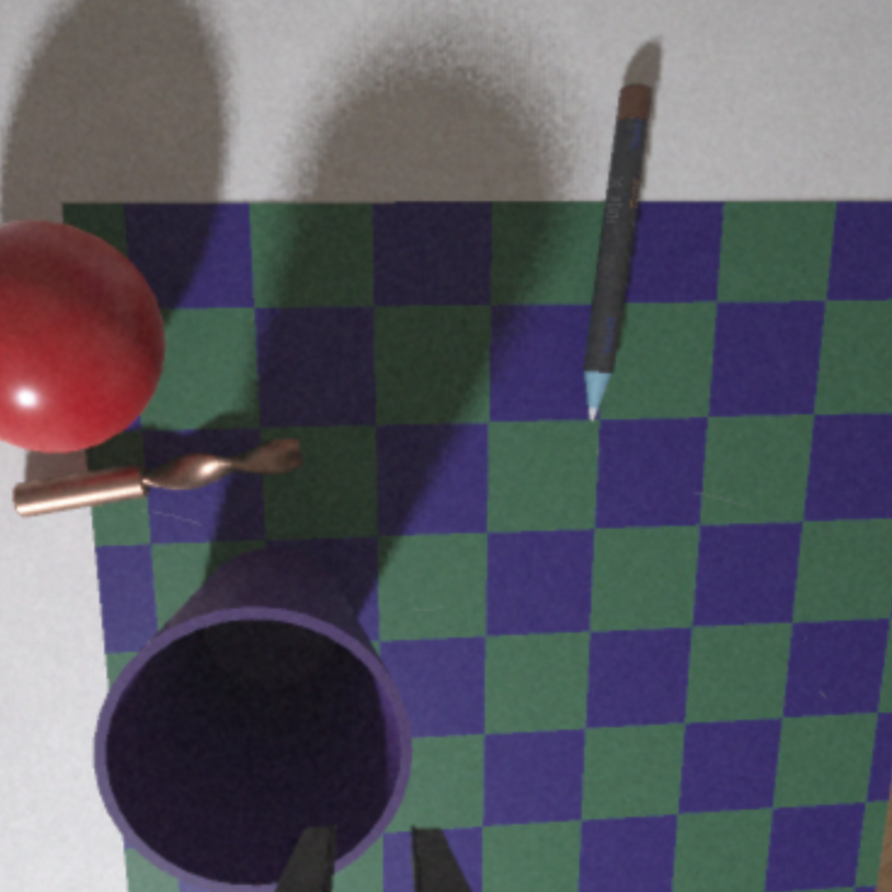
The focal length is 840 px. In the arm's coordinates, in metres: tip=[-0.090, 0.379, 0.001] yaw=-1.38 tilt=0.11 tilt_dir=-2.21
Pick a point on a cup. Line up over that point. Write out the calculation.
Cup: pixel (253, 728)
Where the gripper would land: (346, 629)
Gap right in the image ≈ -0.030 m
Gap up in the image ≈ -0.051 m
Image right, in the arm's axes = (cos(yaw), sin(yaw)) = (cos(-1.38), sin(-1.38)) = (0.190, -0.982)
Image up, in the arm's axes = (-sin(yaw), cos(yaw)) = (0.982, 0.190)
Move = gap right · image right + gap up · image up = -0.030 · (0.190, -0.982) + (-0.051) · (0.982, 0.190) = (-0.056, 0.020) m
Target = tip + move = (-0.090, 0.379) + (-0.056, 0.020) = (-0.146, 0.399) m
Length of the move = √((-0.056)² + 0.020²) = 0.059 m
Lined up already (within 0.02 m)? 0.059 ≥ 0.02, so no
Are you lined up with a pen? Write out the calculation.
Pen: pixel (616, 238)
Where the gripper would land: (346, 629)
Gap right in the image ≈ 0.094 m
Gap up in the image ≈ 0.111 m
Image right, in the arm's axes = (cos(yaw), sin(yaw)) = (cos(-1.38), sin(-1.38)) = (0.190, -0.982)
Image up, in the arm's axes = (-sin(yaw), cos(yaw)) = (0.982, 0.190)
Move = gap right · image right + gap up · image up = 0.094 · (0.190, -0.982) + 0.111 · (0.982, 0.190) = (0.127, -0.071) m
Target = tip + move = (-0.090, 0.379) + (0.127, -0.071) = (0.037, 0.308) m
Length of the move = √(0.127² + (-0.071)²) = 0.145 m
Lined up (within 0.02 m)? 0.145 ≥ 0.02, so no
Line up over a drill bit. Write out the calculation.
Drill bit: pixel (141, 478)
Where the gripper would land: (346, 629)
Gap right in the image ≈ -0.066 m
Gap up in the image ≈ 0.032 m
Image right, in the arm's axes = (cos(yaw), sin(yaw)) = (cos(-1.38), sin(-1.38)) = (0.190, -0.982)
Image up, in the arm's axes = (-sin(yaw), cos(yaw)) = (0.982, 0.190)
Move = gap right · image right + gap up · image up = -0.066 · (0.190, -0.982) + 0.032 · (0.982, 0.190) = (0.019, 0.071) m
Target = tip + move = (-0.090, 0.379) + (0.019, 0.071) = (-0.071, 0.450) m
Length of the move = √(0.019² + 0.071²) = 0.073 m
Lined up already (within 0.02 m)? 0.073 ≥ 0.02, so no
